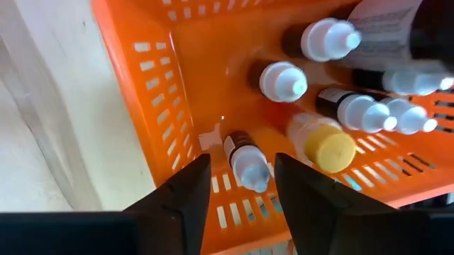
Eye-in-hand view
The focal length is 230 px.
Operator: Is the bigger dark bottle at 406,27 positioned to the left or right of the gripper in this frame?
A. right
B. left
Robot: A.
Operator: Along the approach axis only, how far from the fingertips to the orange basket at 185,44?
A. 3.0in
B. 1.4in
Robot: B.
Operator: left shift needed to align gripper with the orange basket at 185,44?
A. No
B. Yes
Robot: B.
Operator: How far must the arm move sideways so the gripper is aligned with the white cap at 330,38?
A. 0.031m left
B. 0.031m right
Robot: B.
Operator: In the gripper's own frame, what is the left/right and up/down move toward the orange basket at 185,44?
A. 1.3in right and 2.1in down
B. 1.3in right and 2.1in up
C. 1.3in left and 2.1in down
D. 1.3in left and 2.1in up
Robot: D.
